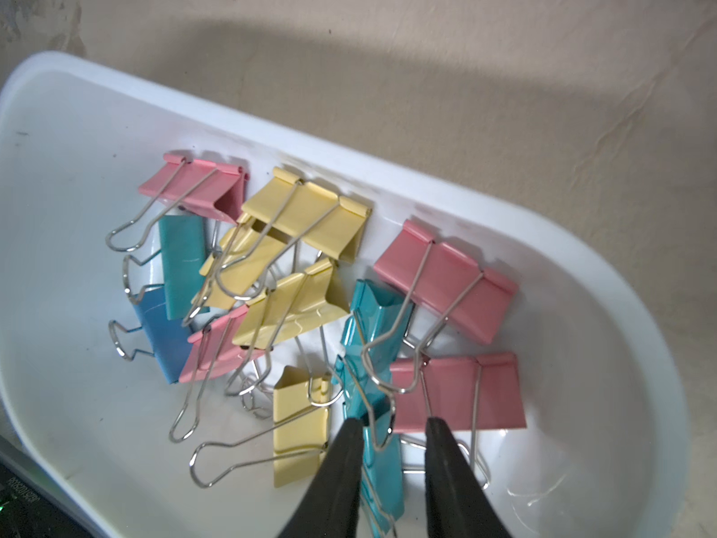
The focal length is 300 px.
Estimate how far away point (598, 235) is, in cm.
11.3
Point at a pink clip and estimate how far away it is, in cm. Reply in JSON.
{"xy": [214, 200], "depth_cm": 14.7}
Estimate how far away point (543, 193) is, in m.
0.12
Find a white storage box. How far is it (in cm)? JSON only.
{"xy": [80, 174], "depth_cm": 14.4}
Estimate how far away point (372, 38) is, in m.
0.13
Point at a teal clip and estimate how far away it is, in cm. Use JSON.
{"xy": [181, 228], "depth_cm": 16.0}
